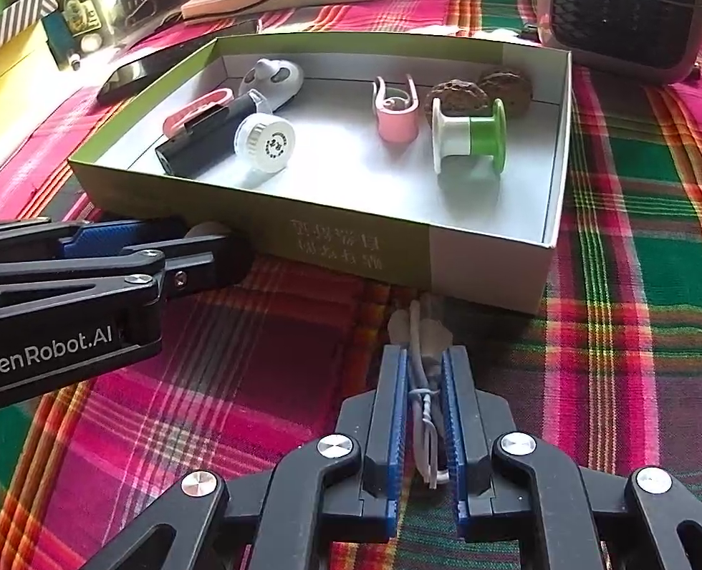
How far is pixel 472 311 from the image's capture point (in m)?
0.15

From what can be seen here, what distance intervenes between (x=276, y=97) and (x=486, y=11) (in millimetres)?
234

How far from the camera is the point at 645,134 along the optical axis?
192 millimetres

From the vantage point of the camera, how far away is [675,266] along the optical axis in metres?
0.14

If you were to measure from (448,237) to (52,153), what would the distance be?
341 millimetres

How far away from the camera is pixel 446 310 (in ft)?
0.49

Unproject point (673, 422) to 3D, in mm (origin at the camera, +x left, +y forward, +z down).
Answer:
(-100, 108, 47)

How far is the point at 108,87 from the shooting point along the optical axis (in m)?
0.33

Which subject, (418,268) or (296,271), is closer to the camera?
(418,268)

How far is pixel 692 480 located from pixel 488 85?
0.647 feet

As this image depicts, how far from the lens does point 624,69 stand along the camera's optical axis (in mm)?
219

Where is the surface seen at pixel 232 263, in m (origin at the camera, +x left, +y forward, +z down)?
(0.043, 0.155, -0.007)

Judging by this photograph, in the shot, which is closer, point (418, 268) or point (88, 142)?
point (418, 268)

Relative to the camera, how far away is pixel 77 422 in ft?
0.48

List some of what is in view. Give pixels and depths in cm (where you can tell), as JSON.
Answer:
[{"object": "green box", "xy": [351, 244], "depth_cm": 14.7}, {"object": "pale knob", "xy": [209, 230]}, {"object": "bundled white cable", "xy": [426, 377]}]

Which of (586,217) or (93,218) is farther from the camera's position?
(93,218)

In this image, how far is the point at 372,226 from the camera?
13.6 centimetres

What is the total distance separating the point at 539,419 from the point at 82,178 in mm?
236
